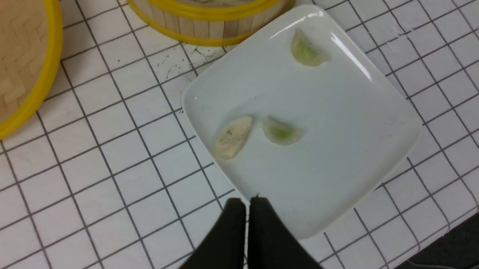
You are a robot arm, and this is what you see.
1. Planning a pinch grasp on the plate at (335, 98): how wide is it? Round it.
Somewhere near 24cm.
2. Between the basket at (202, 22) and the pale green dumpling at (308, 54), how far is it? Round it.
I'd say 14cm.
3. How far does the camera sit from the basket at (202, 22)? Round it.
It's 39cm away.
